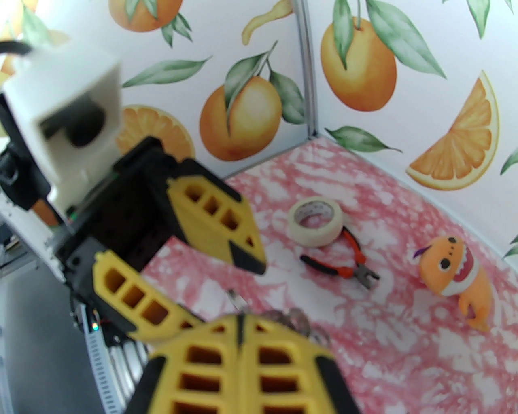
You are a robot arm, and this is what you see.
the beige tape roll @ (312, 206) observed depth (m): 0.575
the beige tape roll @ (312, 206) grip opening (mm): 113
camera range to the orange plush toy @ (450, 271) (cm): 32.5
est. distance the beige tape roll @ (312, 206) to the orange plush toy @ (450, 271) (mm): 332
